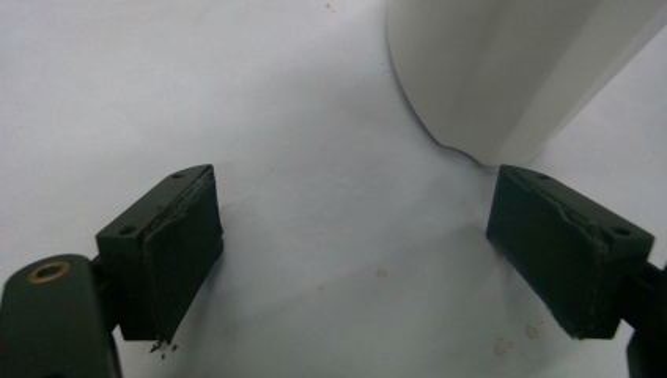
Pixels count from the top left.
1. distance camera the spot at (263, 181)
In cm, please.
Around 11.5 centimetres
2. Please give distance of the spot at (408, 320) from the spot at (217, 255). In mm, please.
Around 59 millimetres
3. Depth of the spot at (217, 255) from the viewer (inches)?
Around 4.1 inches
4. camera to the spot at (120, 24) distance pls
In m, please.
Around 0.143 metres
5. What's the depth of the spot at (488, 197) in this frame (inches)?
Around 4.4 inches
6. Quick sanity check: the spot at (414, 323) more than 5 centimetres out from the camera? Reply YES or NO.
YES
